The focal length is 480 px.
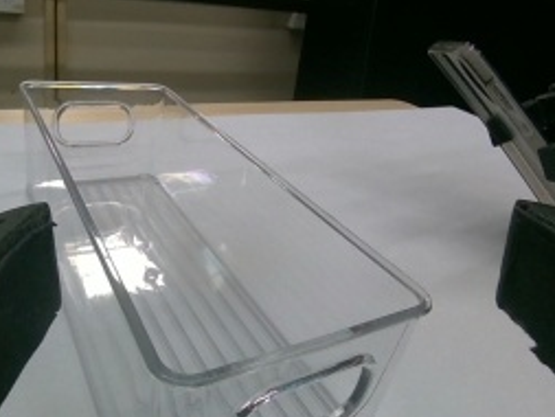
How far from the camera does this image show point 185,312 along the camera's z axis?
24.2 cm

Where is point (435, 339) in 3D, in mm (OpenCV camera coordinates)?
(84, 70, 267)

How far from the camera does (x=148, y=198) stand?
1.096ft

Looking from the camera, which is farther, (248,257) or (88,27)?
(88,27)

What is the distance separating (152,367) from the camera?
115mm

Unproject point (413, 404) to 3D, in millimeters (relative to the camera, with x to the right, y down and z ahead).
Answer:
(60, 88, 223)

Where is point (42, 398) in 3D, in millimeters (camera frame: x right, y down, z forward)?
(-95, 77, 187)

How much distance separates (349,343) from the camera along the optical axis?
14.8 cm

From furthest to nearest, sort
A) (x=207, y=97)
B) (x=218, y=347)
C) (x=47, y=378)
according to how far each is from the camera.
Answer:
(x=207, y=97)
(x=218, y=347)
(x=47, y=378)

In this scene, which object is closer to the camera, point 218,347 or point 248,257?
point 218,347

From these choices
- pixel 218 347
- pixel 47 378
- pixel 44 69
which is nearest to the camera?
pixel 47 378

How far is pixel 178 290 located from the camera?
257 millimetres

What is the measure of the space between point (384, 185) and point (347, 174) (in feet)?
0.114

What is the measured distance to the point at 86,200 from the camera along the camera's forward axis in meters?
0.316

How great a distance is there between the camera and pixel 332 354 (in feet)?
0.481

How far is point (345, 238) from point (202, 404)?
0.096m

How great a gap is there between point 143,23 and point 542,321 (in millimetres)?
1709

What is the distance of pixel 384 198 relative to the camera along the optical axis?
0.419m

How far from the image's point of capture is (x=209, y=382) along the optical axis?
11.7cm

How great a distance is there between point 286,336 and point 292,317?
1.2 centimetres

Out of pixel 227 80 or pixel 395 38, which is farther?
pixel 227 80

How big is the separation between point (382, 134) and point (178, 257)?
371 millimetres

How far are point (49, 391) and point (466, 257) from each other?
0.283 metres
